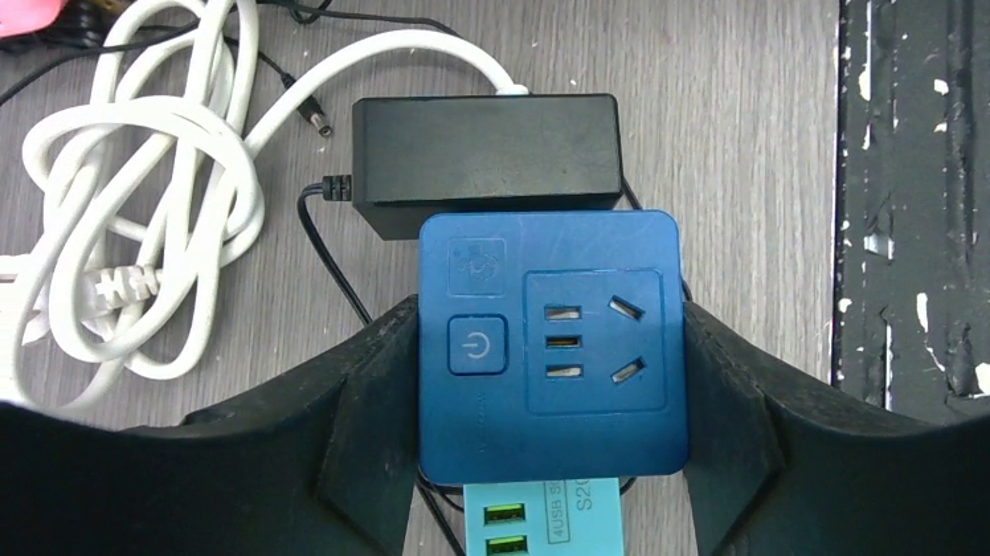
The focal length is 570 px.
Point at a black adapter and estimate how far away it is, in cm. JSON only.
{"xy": [454, 152], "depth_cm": 14.7}
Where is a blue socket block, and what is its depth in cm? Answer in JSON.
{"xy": [551, 285], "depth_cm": 12.6}
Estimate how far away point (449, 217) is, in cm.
12.8
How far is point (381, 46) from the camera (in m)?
0.225
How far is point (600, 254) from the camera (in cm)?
12.8
